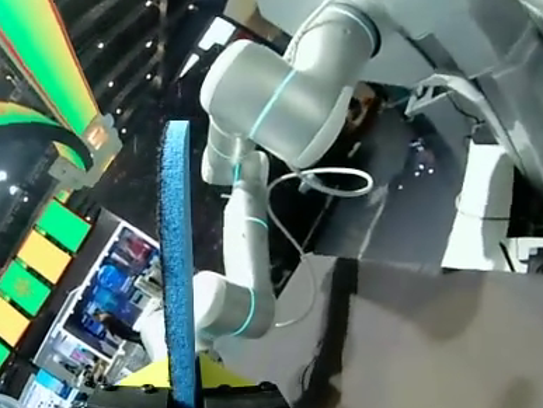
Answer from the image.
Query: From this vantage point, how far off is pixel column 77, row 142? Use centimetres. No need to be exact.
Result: Around 589 cm
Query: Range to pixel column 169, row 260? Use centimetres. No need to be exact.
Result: Around 8 cm
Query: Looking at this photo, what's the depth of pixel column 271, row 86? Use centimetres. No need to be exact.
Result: Around 34 cm
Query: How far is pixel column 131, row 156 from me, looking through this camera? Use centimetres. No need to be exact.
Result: Around 214 cm
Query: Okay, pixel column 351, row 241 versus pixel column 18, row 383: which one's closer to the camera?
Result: Pixel column 351, row 241
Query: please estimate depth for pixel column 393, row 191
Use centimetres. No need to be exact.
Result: Around 228 cm
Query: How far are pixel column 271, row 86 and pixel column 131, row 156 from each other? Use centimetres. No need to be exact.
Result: Around 212 cm
